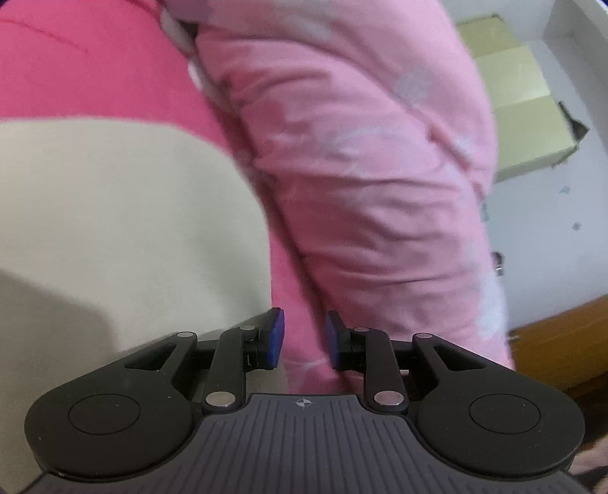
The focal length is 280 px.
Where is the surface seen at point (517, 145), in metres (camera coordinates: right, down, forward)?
(1.221, -0.598, 1.226)

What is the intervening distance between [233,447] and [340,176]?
19.7cm

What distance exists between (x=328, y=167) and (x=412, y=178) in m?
0.067

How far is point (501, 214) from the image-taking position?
5.382 feet

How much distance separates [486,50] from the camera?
1.169 metres

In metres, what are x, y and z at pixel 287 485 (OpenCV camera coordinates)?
(-0.003, 0.041, 0.037)

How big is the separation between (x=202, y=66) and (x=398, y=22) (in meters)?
0.205

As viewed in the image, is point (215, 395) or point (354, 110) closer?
point (215, 395)

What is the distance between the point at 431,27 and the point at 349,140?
0.158 meters

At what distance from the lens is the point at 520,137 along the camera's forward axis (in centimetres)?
120.0

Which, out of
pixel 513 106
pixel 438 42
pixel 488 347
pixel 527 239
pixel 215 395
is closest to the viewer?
pixel 215 395

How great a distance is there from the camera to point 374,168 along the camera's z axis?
206 millimetres

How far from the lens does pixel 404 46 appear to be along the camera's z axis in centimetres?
19.6

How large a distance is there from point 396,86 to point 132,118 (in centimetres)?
22.6

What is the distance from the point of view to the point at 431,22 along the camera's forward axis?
0.627 ft

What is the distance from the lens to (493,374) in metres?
0.060

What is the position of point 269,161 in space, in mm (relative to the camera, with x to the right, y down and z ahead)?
(-32, -78, 244)

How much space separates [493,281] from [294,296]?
0.226 metres

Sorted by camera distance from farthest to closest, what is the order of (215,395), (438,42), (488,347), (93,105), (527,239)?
(527,239), (488,347), (438,42), (93,105), (215,395)

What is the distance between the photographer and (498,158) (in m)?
1.314

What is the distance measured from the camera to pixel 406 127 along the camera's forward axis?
217mm

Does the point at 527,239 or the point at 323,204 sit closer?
the point at 323,204
